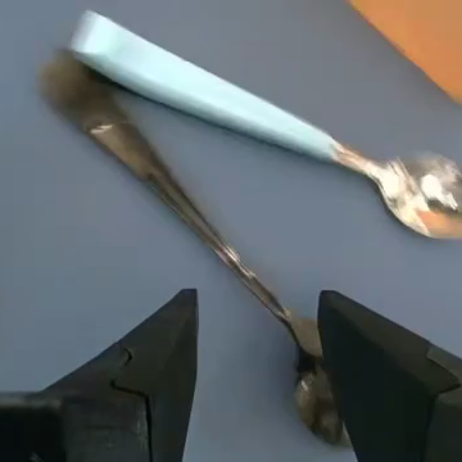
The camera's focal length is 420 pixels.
With the dark metal spoon @ x=182, y=212 as the fixed target, is the pale-blue-handled spoon @ x=208, y=90 moved down or up in the image?
Answer: down
Hey, is the pale-blue-handled spoon @ x=208, y=90 off to the right of your fingertips?
Answer: no
As pictured, are the gripper fingers to the right or the left of the dark metal spoon @ x=182, y=212?
Answer: right
